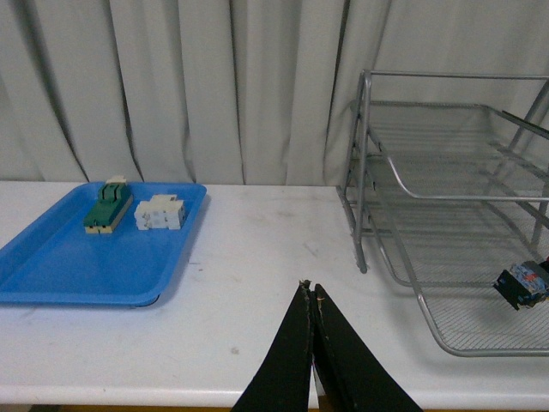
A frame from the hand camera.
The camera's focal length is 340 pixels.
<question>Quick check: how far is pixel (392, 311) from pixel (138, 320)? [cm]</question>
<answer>31.8 cm</answer>
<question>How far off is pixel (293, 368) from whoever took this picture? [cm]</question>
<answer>6.6 cm</answer>
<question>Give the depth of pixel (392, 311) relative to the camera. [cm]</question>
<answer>43.8 cm</answer>
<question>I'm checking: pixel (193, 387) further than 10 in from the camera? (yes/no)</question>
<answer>yes</answer>
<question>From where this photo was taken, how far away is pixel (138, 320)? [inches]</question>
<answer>16.4 in</answer>
